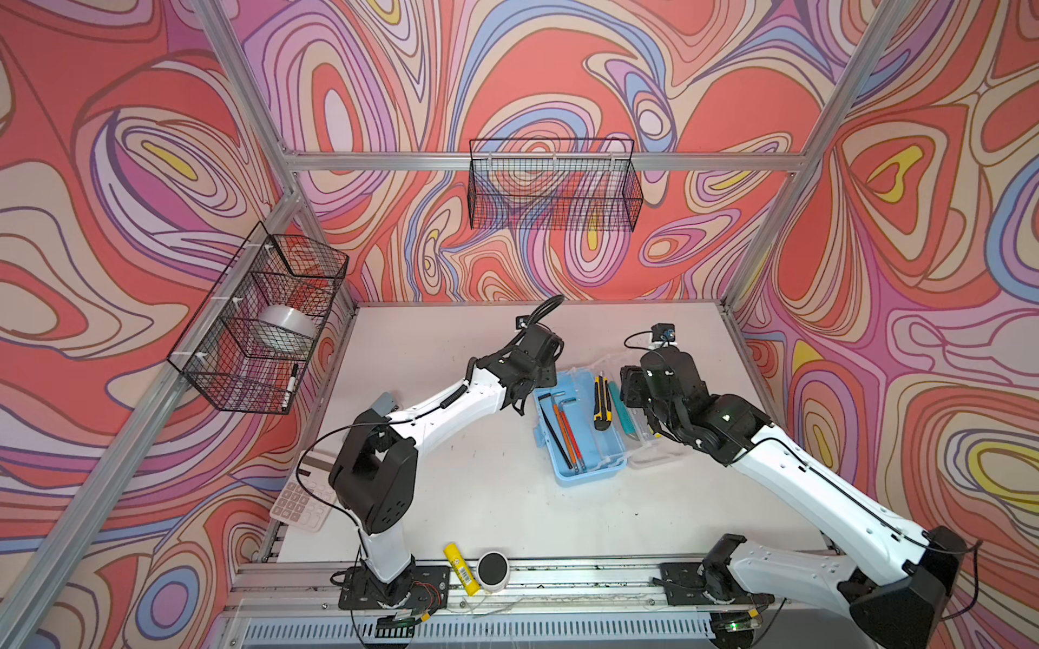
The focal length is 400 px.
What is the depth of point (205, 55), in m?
0.729
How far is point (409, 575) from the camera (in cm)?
66.2
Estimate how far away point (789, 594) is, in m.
0.552
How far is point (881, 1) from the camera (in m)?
0.719
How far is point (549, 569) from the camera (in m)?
0.782
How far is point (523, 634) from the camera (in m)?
0.704
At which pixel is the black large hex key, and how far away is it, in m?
(541, 398), 1.014 m
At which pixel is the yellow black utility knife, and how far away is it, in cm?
(603, 418), 88.1 cm
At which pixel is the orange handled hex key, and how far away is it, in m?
(577, 458), 0.910 m
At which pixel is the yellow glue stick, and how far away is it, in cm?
(472, 585), 73.2 cm
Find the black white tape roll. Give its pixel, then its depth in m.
(492, 567), 0.724 m
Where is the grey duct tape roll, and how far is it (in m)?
(289, 317), 0.755 m
